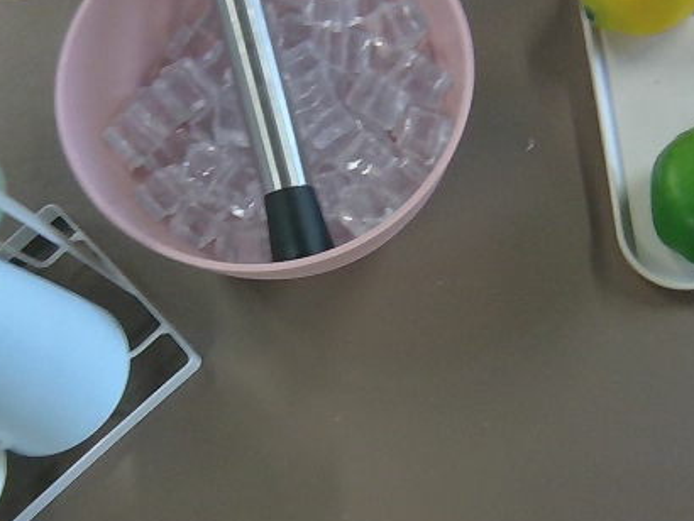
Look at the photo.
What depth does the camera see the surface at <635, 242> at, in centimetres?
42
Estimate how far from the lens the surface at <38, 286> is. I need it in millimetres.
321
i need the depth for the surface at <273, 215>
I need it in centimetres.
37
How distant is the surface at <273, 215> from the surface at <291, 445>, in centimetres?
13
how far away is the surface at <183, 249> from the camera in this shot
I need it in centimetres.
39
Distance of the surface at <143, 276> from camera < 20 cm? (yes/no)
no
